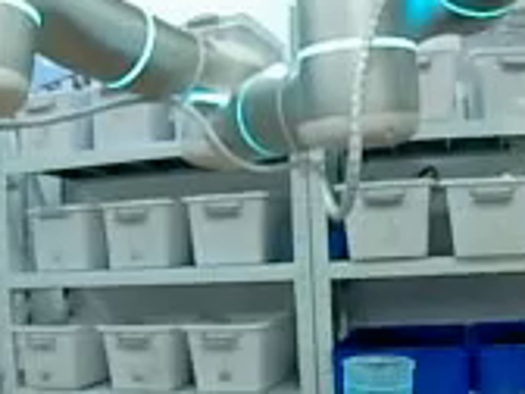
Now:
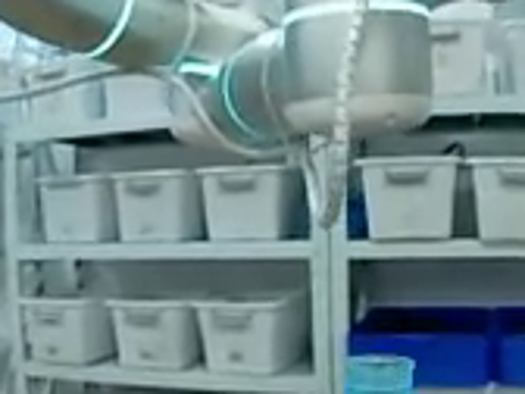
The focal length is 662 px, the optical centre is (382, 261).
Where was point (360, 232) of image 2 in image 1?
[341, 254]
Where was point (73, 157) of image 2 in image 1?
[60, 189]
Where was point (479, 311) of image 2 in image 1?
[456, 327]
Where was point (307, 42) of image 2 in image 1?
[320, 72]
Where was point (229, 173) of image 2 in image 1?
[215, 201]
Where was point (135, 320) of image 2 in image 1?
[127, 344]
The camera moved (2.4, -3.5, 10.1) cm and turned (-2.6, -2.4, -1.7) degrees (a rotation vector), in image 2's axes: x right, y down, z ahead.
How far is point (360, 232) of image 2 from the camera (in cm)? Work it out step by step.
In image 1: (341, 254)
Lens distortion: small
With the camera's turn undone = (341, 254) rotated by (2.6, 2.4, 1.7) degrees = (369, 223)
Disparity in x = 369 - 360 = 9 px, too small to triangulate
Depth ≈ 200.7 cm
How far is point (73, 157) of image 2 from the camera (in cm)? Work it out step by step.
In image 1: (60, 189)
Lens distortion: too large to triangulate
Depth ≈ 253.1 cm
